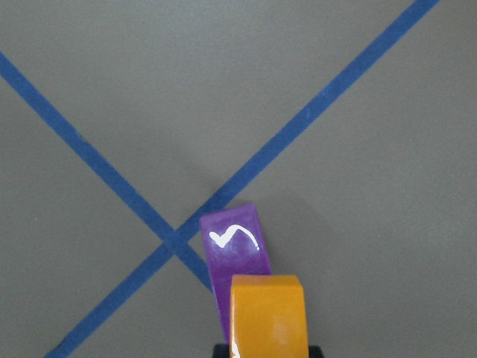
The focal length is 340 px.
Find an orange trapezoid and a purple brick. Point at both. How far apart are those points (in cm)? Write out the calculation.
Orange trapezoid: pixel (269, 318), depth ≈ 14.5 cm
Purple brick: pixel (234, 250), depth ≈ 17.9 cm
Gap across the image ≈ 2.6 cm
Depth gap = 17.9 - 14.5 = 3.4 cm
Distance = sqrt(gap across the image^2 + depth gap^2) = sqrt(2.6^2 + 3.4^2) = 4.3 cm
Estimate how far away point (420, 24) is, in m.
0.202
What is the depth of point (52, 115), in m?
0.209
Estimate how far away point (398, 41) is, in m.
0.202
